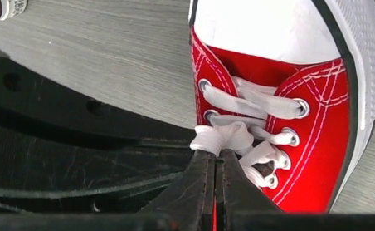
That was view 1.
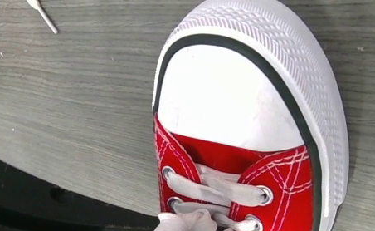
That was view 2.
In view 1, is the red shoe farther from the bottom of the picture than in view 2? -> yes
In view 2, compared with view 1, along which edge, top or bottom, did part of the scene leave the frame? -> bottom
